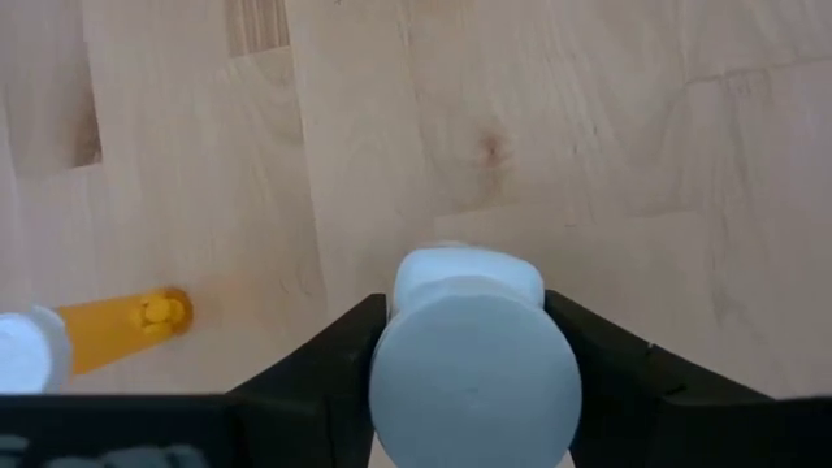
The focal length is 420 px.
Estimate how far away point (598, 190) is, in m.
0.148
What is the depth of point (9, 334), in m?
0.119
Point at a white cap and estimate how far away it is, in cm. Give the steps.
Location: (475, 382)
Opposite edges: (373, 356), (575, 356)
Apparent size = 575 − 373 = 202 px
True size ≈ 3.5 cm
Depth = focal length × true size / apparent size = 420 × 3.5 / 202 = 7.3 cm
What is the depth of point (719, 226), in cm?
14.2
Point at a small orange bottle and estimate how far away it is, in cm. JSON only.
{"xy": [117, 324], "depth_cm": 14.4}
